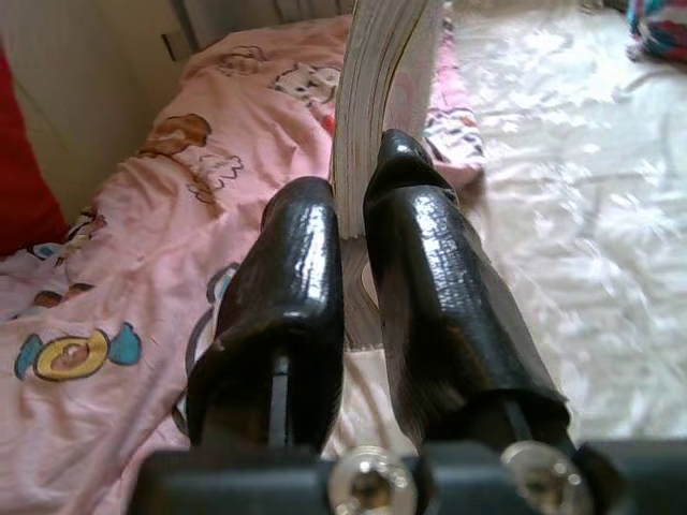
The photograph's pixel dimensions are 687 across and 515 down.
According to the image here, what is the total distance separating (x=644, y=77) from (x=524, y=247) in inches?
19.54

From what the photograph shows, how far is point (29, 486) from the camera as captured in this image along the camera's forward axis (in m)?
0.374

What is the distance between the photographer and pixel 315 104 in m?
0.857

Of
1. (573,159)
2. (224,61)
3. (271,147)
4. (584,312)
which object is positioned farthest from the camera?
(224,61)

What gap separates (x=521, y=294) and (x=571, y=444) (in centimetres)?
46.0

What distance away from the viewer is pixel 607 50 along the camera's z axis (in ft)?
2.805

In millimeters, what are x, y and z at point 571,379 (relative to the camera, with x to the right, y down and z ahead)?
(227, 121, 415)

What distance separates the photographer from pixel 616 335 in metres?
0.440

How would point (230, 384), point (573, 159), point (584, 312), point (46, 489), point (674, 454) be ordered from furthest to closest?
point (573, 159), point (584, 312), point (46, 489), point (230, 384), point (674, 454)

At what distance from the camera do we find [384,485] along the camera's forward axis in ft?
0.176

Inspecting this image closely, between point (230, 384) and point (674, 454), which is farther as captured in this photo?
point (230, 384)

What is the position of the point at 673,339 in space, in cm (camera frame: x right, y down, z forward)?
(33.7, 8.5, 42.7)

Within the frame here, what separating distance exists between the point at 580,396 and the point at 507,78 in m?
0.669

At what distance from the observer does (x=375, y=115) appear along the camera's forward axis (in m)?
0.078

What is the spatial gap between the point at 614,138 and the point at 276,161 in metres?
0.546

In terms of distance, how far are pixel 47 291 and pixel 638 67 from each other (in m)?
1.064

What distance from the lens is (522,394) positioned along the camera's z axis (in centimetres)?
7.0

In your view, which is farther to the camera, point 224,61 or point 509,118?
point 224,61

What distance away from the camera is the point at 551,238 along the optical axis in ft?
1.792

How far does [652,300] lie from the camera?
46.1cm

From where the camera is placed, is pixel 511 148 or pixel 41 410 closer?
pixel 41 410

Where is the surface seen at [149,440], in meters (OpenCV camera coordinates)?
(-0.181, 0.178, 0.411)

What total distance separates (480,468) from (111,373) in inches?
18.28
